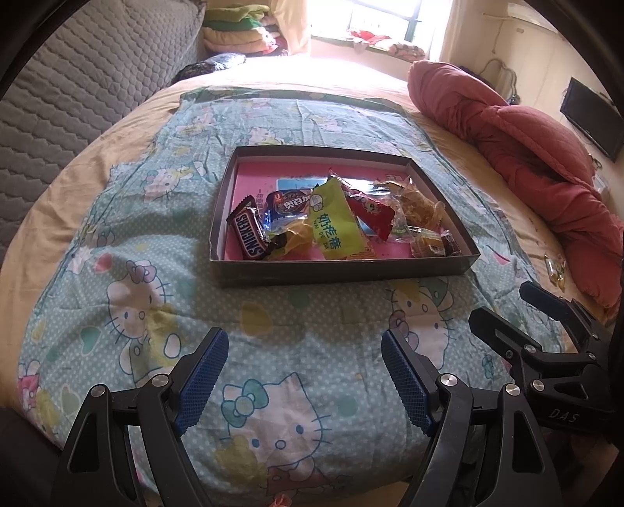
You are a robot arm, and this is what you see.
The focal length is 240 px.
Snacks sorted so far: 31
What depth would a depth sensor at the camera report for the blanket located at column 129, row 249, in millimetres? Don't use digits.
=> Two hundred seventeen millimetres.
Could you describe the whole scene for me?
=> A bed with a peach-coloured sheet has a light blue Hello Kitty cloth laid on it, and an open box of wrapped sweets and snacks rests on top. A bunched-up pinkish-red quilt lies to the right, with folded bedding and a bright window at the back. Black gripper parts reach in from the bottom and right edges.
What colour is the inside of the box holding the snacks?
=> Mostly pink
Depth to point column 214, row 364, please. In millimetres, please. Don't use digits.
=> Ninety-six millimetres.
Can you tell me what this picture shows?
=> A shallow box of wrapped snacks sits on a Hello Kitty cloth spread over a bed, with black gripper jaws in the foreground.
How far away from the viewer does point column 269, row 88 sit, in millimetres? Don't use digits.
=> Six hundred five millimetres.
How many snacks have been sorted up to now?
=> So far, 31 snacks have been sorted.
